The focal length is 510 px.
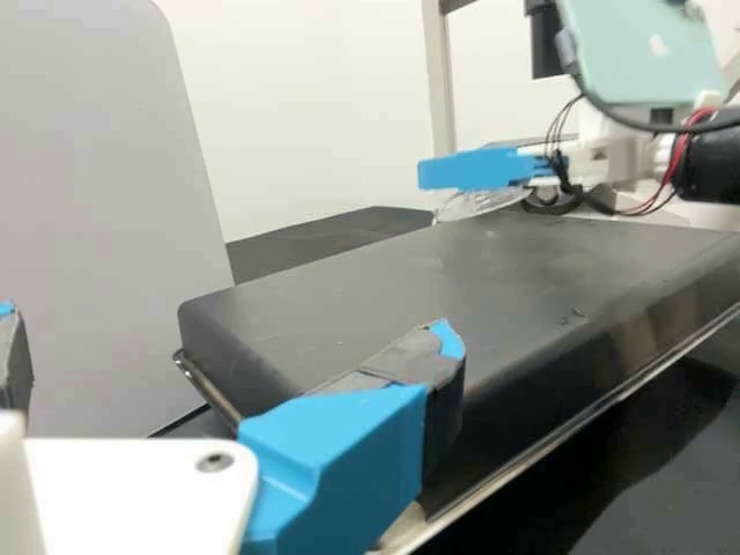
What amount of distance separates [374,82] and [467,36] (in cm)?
29.2

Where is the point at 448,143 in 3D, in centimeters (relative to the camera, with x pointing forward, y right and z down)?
(67.5, 10.5, -17.7)

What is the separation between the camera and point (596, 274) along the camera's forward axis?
34.9cm

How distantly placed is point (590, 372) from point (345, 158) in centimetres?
118.4

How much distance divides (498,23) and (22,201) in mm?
936

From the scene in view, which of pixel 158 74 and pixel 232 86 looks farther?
pixel 232 86

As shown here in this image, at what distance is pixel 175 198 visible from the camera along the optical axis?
0.442 m

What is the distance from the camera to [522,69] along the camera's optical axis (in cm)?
101.7

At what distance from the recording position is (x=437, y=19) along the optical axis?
2.074 ft

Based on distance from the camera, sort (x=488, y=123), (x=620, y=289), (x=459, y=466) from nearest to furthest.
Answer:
(x=459, y=466), (x=620, y=289), (x=488, y=123)

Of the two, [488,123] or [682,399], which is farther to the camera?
[488,123]

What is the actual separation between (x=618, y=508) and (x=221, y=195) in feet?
3.450

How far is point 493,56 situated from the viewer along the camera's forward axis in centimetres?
104.8

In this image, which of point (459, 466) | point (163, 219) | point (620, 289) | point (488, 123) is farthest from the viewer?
point (488, 123)

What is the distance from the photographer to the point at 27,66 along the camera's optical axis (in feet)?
1.165

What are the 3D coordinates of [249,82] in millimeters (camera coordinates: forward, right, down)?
(1178, -267, -445)

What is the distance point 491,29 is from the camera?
3.391ft

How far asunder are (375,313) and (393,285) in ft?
0.174

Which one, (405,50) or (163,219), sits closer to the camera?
(163,219)

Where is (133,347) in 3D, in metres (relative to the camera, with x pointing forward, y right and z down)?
(0.434, -0.195, 0.057)

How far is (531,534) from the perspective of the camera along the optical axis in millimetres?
286

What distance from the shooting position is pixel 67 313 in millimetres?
396

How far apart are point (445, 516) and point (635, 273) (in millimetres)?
216
